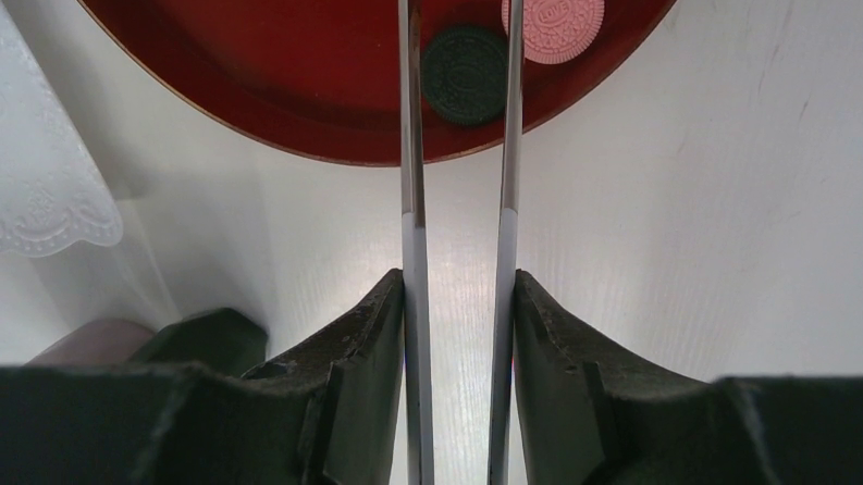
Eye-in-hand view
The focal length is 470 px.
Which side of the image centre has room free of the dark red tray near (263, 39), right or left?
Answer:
right
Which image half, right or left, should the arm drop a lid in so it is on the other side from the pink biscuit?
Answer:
left
